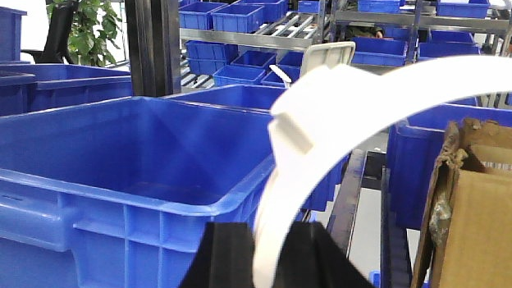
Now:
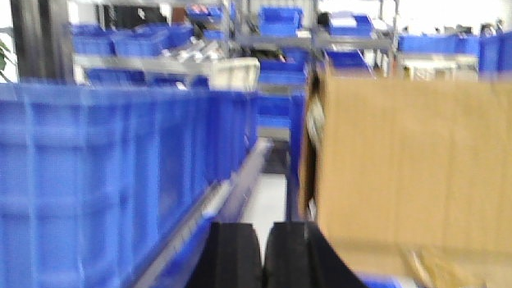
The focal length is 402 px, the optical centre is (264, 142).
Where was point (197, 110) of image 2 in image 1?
hidden
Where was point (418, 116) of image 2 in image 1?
out of view
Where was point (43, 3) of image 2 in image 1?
[155, 2]
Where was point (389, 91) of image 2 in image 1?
out of view
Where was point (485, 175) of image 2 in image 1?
out of view
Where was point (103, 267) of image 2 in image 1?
out of view
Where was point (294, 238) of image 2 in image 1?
on the gripper
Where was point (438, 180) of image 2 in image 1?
out of view
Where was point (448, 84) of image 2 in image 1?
out of view
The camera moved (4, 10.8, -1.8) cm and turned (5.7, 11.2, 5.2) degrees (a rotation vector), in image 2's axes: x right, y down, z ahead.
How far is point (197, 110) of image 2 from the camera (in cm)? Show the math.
Match in image 1: hidden, so can't triangulate
Estimated depth ≈ 58.9 cm
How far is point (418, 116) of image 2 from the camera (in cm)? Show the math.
Match in image 1: out of view, so can't triangulate
Estimated depth ≈ 35.5 cm
